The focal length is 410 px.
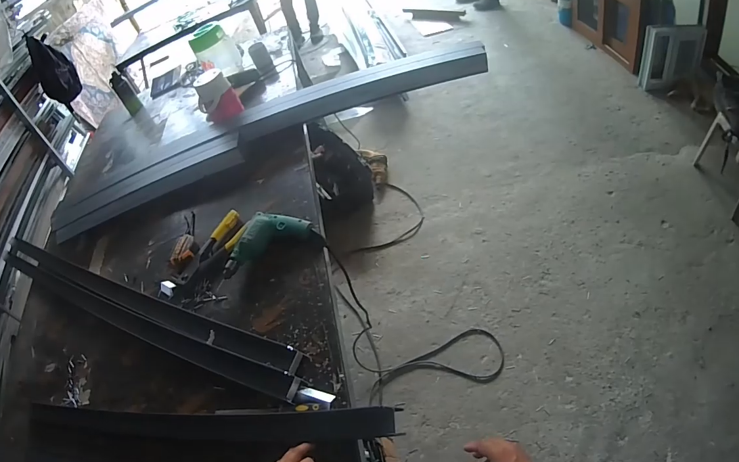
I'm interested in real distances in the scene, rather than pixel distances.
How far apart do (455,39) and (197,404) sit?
3.030 m

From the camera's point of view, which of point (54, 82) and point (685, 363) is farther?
point (54, 82)

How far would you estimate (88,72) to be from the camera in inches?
137.75

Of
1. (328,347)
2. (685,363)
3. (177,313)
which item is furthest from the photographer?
(685,363)

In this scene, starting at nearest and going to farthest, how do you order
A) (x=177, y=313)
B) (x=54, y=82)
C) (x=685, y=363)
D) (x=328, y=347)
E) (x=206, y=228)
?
1. (x=328, y=347)
2. (x=177, y=313)
3. (x=206, y=228)
4. (x=685, y=363)
5. (x=54, y=82)

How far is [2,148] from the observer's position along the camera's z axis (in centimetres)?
143.9

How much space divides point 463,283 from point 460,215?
36.1 cm

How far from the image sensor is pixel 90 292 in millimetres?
999

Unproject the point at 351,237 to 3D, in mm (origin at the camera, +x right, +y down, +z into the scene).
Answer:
(-83, 30, 1846)

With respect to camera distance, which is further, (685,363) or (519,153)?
(519,153)

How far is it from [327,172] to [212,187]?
40.43 inches

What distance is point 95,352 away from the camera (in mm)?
856

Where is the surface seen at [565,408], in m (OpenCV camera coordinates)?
(0.712, 0.620, 1.230)

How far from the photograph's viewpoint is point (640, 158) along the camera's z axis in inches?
70.51

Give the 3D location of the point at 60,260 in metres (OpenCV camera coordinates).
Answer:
(-1.133, 0.093, 1.171)

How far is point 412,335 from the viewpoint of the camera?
1.520 m

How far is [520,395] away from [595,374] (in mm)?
308

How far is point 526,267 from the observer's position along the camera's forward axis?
1573 mm

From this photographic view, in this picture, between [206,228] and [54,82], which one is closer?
[206,228]

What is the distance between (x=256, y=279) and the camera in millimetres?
889

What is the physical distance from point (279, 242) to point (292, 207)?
0.132 m

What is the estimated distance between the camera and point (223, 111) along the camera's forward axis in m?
1.303

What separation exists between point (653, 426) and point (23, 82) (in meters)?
3.617
